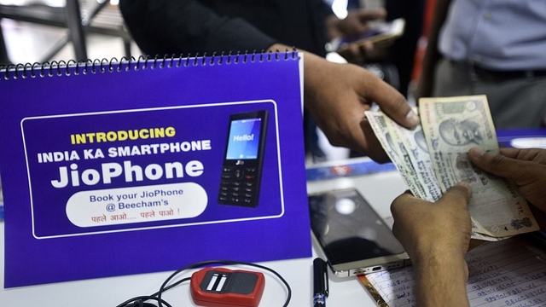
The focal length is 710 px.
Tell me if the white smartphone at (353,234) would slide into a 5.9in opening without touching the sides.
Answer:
Yes.
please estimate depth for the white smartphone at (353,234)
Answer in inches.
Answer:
29in.
